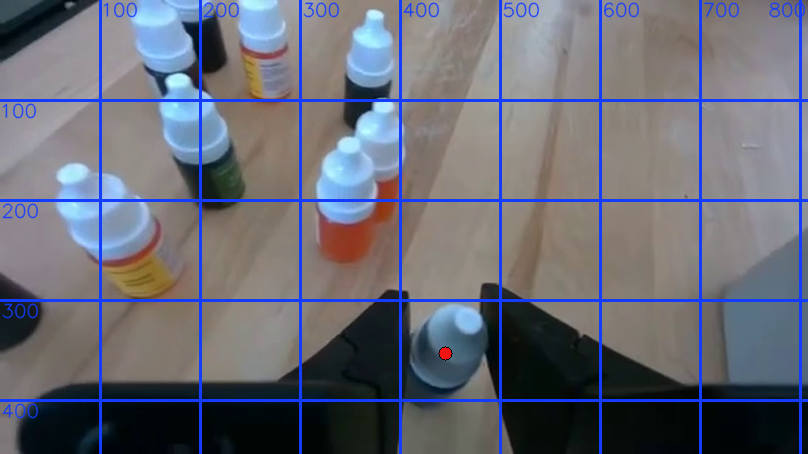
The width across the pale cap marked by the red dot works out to 0.7 inches.
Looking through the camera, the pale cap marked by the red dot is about 3.7 inches away.
